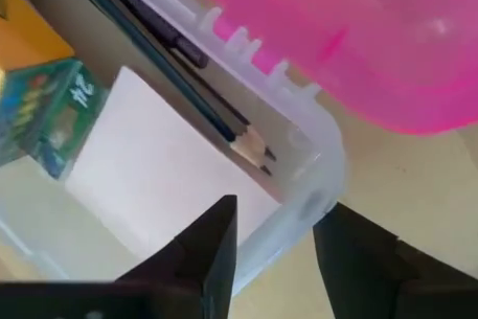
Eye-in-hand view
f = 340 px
up or down in the picture so the gripper points at the pink lid
Looks like up.
Is the pink lid located on the left relative to the gripper in this image? True or false?
False.
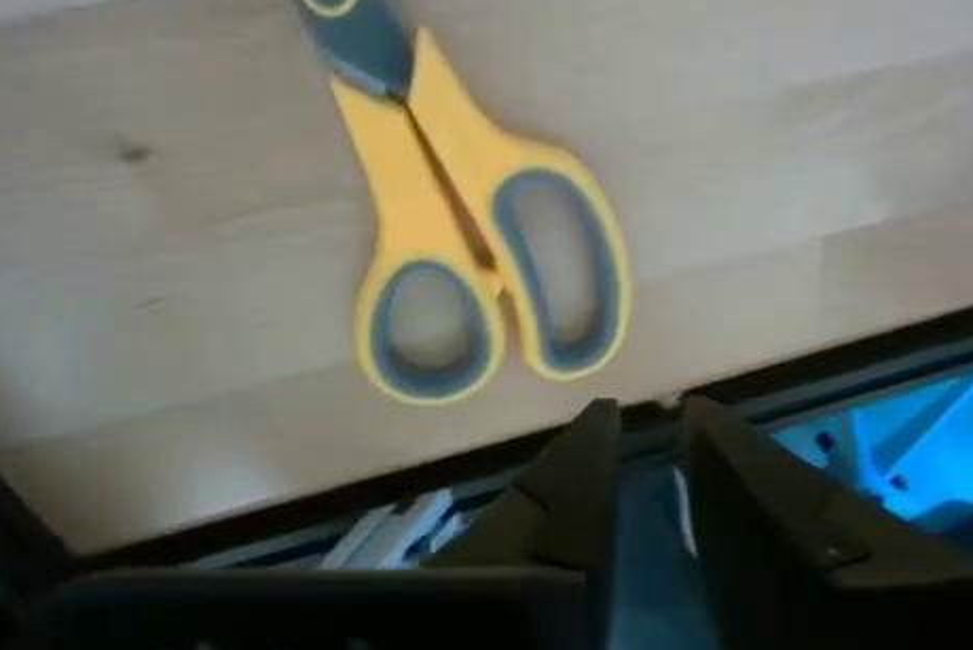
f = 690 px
up or down in the picture so the gripper points at the scissors
Looks like up.
Is the scissors located on the left relative to the gripper in this image? True or false?
True.
